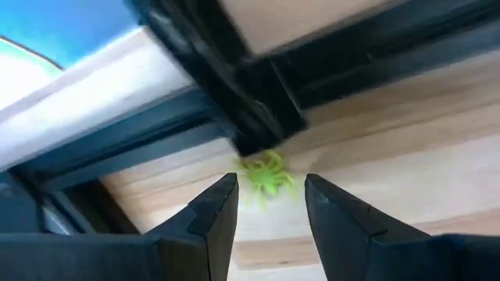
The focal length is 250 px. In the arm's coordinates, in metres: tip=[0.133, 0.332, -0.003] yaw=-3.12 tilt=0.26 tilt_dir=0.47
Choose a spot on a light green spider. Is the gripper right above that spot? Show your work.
Light green spider: pixel (268, 175)
Going straight down, the gripper lands at: (276, 180)
Offset right in the picture: about -0.004 m
Offset up in the picture: about 0.002 m
Picture right, in the arm's axes = (cos(yaw), sin(yaw)) = (cos(-3.12), sin(-3.12)) = (-1.000, -0.022)
Picture up, in the arm's axes = (-sin(yaw), cos(yaw)) = (0.022, -1.000)
Move = offset right * picture right + offset up * picture up = -0.004 * (-1.000, -0.022) + 0.002 * (0.022, -1.000) = (0.004, -0.002) m
Goal = tip + move = (0.133, 0.332) + (0.004, -0.002) = (0.137, 0.330) m
Length of the move = sqrt(0.004^2 + (-0.002)^2) = 0.004 m
Lined up (within 0.02 m)? 0.004 < 0.02, so yes
